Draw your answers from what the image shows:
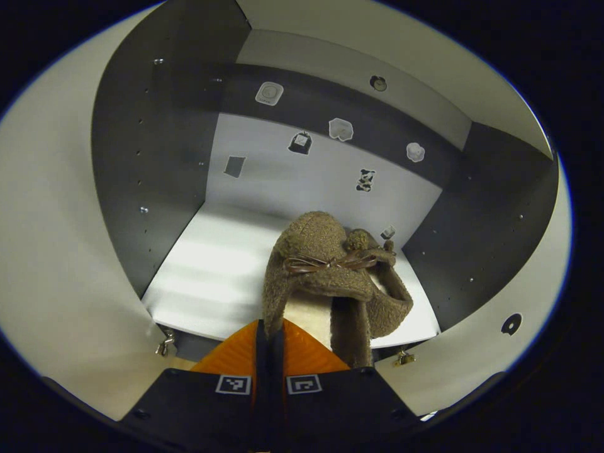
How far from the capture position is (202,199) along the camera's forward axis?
1.249 feet

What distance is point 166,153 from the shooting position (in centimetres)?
17.1

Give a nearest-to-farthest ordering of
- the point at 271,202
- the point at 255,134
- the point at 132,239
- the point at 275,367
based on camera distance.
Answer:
the point at 275,367 → the point at 132,239 → the point at 255,134 → the point at 271,202

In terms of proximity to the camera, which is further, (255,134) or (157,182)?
(255,134)

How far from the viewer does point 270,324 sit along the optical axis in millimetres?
114

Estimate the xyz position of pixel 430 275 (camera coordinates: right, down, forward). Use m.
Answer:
(0.321, 0.133, 0.407)

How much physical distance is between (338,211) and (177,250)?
0.342 meters

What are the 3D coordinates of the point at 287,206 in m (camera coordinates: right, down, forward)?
(-0.032, -0.049, 0.436)

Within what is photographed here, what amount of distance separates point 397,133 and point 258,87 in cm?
27.5

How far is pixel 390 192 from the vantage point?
0.421m

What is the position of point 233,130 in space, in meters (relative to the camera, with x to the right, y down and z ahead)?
(-0.118, -0.200, 0.312)

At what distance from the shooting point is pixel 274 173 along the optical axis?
1.256 feet

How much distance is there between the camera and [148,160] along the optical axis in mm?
141

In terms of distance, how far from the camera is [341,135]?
0.334 meters

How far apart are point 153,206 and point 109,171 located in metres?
0.097

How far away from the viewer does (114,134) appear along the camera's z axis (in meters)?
0.080

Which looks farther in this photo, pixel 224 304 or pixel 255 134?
pixel 255 134

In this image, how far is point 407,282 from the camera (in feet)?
1.365

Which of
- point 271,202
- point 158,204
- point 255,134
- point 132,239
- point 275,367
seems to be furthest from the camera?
point 271,202

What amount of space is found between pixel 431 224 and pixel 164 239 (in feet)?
1.863

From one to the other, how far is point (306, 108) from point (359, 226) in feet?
1.066

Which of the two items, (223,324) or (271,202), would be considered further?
(271,202)

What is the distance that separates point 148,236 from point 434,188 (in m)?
0.570
